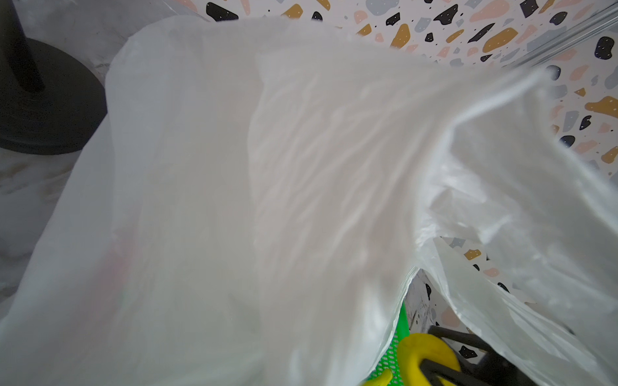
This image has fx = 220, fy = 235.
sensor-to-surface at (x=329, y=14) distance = 45 cm
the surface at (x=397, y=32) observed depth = 50 cm
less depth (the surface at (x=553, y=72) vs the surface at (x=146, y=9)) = The surface at (x=146, y=9)
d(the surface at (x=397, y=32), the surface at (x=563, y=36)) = 43 cm
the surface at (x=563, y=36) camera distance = 56 cm
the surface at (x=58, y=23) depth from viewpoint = 26 cm
